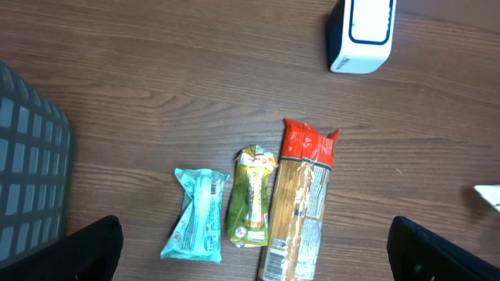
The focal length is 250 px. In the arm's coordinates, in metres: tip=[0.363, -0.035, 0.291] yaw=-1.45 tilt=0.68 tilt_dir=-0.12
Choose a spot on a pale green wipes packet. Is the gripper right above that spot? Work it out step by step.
Pale green wipes packet: pixel (193, 244)
Going straight down, the gripper lands at: (214, 203)
Error right in the picture ≈ -0.026 m
Error up in the picture ≈ -0.054 m
Picture right, in the arm's axes = (cos(yaw), sin(yaw)) = (cos(-1.45), sin(-1.45)) = (0.121, -0.993)
Picture up, in the arm's axes = (-sin(yaw), cos(yaw)) = (0.993, 0.121)
Move = error right × picture right + error up × picture up = -0.026 × (0.121, -0.993) + (-0.054) × (0.993, 0.121) = (-0.057, 0.019) m
Target = tip + move = (0.363, -0.035) + (-0.057, 0.019) = (0.306, -0.016) m
Distance to move = √((-0.057)² + 0.019²) = 0.060 m
Lined up (within 0.02 m)? 0.060 ≥ 0.02, so no
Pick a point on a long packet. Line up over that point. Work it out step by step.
Long packet: pixel (289, 261)
Going straight down, the gripper lands at: (214, 203)
Error right in the picture ≈ 0.104 m
Error up in the picture ≈ -0.077 m
Picture right, in the arm's axes = (cos(yaw), sin(yaw)) = (cos(-1.45), sin(-1.45)) = (0.121, -0.993)
Picture up, in the arm's axes = (-sin(yaw), cos(yaw)) = (0.993, 0.121)
Move = error right × picture right + error up × picture up = 0.104 × (0.121, -0.993) + (-0.077) × (0.993, 0.121) = (-0.064, -0.113) m
Target = tip + move = (0.363, -0.035) + (-0.064, -0.113) = (0.299, -0.148) m
Distance to move = √((-0.064)² + (-0.113)²) = 0.130 m
Lined up before the move (within 0.02 m)? 0.130 ≥ 0.02, so no
